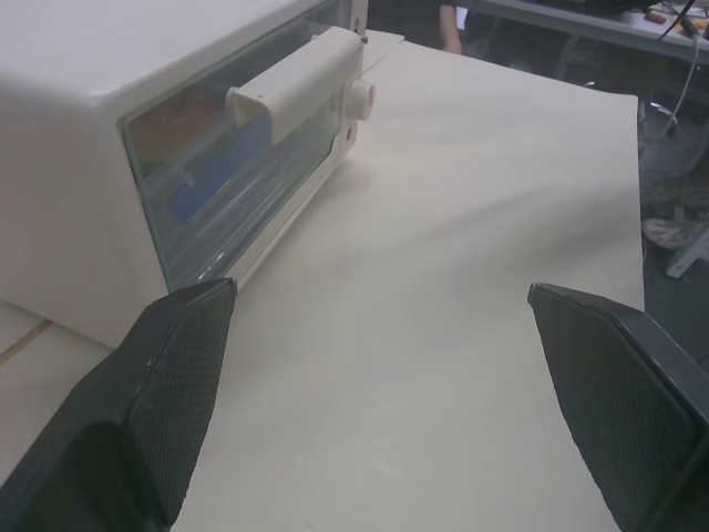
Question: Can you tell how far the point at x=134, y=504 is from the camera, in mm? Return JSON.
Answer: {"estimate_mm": 61}

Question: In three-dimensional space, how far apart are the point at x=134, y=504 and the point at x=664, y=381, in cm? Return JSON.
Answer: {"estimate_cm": 7.7}

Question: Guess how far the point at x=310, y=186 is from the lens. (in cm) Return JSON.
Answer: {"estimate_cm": 35.8}

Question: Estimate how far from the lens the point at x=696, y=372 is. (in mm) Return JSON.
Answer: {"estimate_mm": 63}

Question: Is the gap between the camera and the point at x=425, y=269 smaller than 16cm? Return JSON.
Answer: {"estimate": false}

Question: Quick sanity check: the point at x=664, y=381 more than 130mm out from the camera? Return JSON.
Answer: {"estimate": false}

